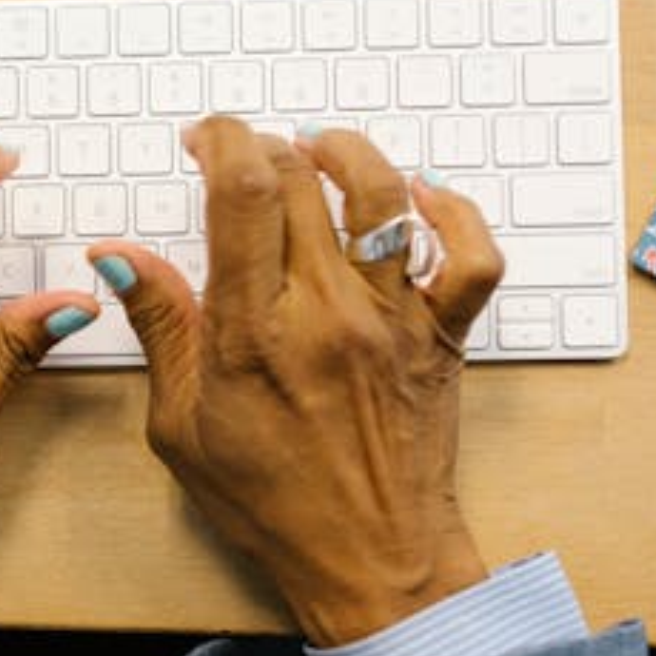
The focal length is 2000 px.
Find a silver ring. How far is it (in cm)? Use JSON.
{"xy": [400, 241], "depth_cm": 58.3}
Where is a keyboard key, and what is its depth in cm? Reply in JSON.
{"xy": [557, 260], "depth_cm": 60.3}
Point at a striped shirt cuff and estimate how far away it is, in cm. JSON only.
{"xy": [454, 637], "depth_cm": 58.3}
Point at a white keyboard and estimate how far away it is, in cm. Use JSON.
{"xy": [238, 61], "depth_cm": 60.9}
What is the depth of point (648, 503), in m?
0.60
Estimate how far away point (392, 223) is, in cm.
58.2
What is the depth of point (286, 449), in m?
0.59
